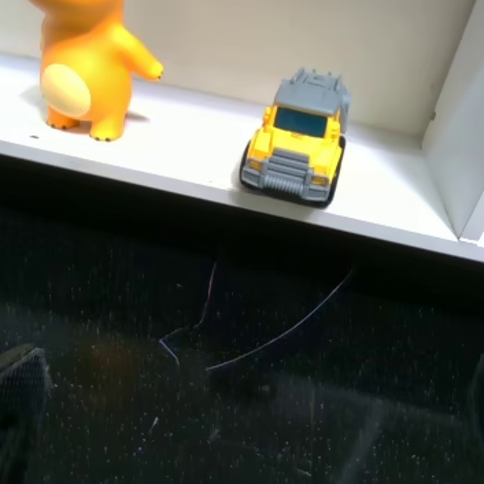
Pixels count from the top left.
Lateral offset, tool tip to the yellow-grey toy truck at (298, 136)? Reply in plain English. I'd say 26 millimetres right.
In the eye-in-hand camera, how far vertically is the yellow-grey toy truck at (298, 136) from the gripper's approach line? Reply in plain English. The yellow-grey toy truck at (298, 136) is 12 millimetres up.
Can you confirm the glossy orange duck at (85, 63) lies to the right of the end effector? No
How far forward along the tool axis does the yellow-grey toy truck at (298, 136) sit relative to the gripper's fingertips? Reply in plain English. 201 millimetres along the approach axis.
In the camera's picture, would you move the gripper up or down to point at the glossy orange duck at (85, 63)? Reply in plain English. I'd say up.
